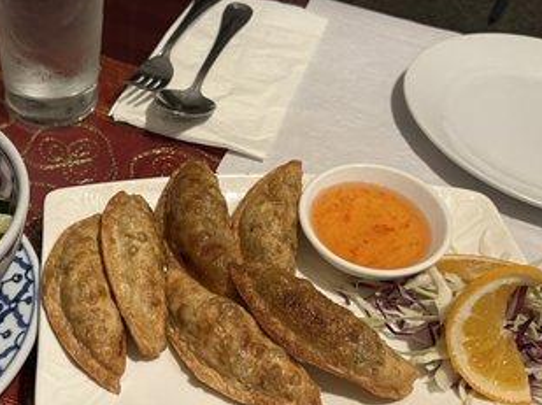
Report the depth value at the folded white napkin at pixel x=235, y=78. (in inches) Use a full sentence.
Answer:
The distance from the camera to the folded white napkin at pixel x=235, y=78 is 29.4 inches.
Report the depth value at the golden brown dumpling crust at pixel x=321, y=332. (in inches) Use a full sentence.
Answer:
The distance from the camera to the golden brown dumpling crust at pixel x=321, y=332 is 21.5 inches.
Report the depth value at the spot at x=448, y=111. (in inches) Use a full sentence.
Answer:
The distance from the camera to the spot at x=448, y=111 is 28.6 inches.
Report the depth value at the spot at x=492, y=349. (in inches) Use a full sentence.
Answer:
The distance from the camera to the spot at x=492, y=349 is 21.9 inches.
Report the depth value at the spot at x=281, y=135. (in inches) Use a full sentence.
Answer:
The distance from the camera to the spot at x=281, y=135 is 28.0 inches.
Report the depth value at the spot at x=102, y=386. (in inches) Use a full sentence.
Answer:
The distance from the camera to the spot at x=102, y=386 is 21.0 inches.
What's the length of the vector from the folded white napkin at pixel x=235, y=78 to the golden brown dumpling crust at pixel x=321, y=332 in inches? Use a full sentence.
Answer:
The Euclidean distance from the folded white napkin at pixel x=235, y=78 to the golden brown dumpling crust at pixel x=321, y=332 measures 9.9 inches.
